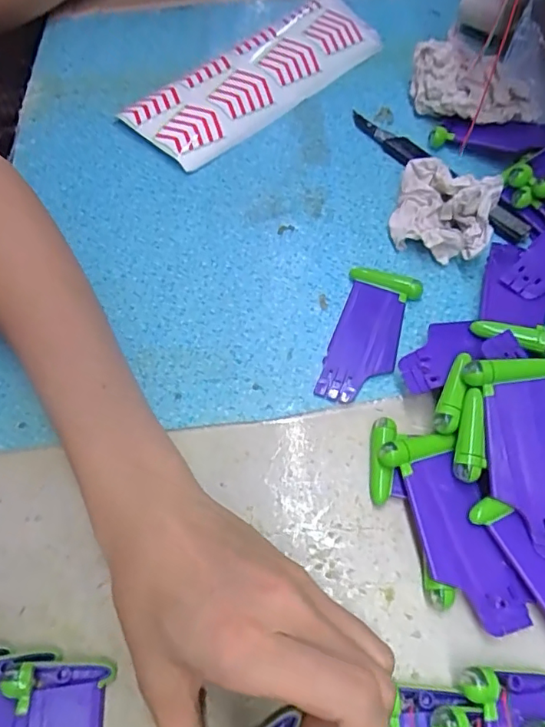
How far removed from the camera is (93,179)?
38.5cm

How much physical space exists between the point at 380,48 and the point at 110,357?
0.35 m

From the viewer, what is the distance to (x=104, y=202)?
0.37m

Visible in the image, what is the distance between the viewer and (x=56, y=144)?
15.95 inches

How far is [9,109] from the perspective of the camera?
1.845ft

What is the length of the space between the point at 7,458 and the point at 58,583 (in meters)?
0.07

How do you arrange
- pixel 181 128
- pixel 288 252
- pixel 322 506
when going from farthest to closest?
pixel 181 128 → pixel 288 252 → pixel 322 506

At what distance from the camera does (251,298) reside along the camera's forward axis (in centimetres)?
32.7

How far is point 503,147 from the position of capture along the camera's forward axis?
356mm

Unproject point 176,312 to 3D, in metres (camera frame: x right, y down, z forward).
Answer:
(-0.060, -0.032, 0.326)

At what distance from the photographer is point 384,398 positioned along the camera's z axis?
0.958 ft

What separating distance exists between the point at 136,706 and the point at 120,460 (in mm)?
105

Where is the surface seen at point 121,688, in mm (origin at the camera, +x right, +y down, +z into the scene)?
(-66, 142, 231)

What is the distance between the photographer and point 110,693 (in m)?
0.23

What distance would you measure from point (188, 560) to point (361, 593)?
88 mm

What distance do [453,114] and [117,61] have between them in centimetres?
29.1

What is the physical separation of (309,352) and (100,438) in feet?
0.42

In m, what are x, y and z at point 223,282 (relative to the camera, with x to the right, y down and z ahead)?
(-0.031, -0.052, 0.334)

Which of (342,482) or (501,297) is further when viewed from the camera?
(501,297)

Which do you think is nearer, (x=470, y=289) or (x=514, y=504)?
(x=514, y=504)

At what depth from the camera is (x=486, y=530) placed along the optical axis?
24.2 centimetres

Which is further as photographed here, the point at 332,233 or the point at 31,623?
the point at 332,233

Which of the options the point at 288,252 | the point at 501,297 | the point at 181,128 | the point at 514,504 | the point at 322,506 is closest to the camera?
the point at 514,504
